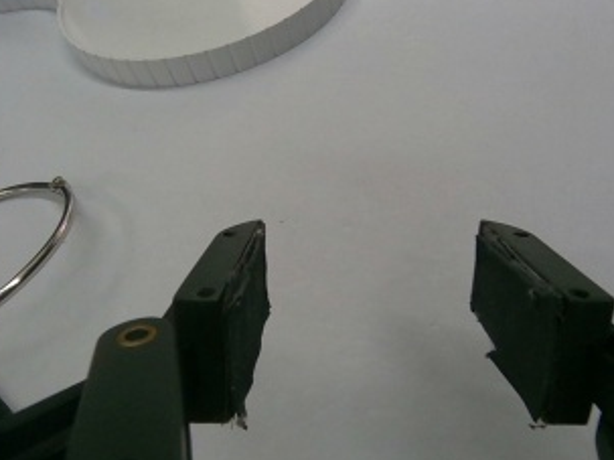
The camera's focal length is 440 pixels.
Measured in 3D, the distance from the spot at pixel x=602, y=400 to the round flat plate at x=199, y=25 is 8.7 in.
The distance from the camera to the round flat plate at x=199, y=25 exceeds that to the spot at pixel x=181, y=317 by 5.6 in.
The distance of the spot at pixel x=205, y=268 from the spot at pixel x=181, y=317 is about 0.5 in.
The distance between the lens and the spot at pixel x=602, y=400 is 2.6 in.
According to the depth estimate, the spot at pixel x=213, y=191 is 6.8 in from the camera.
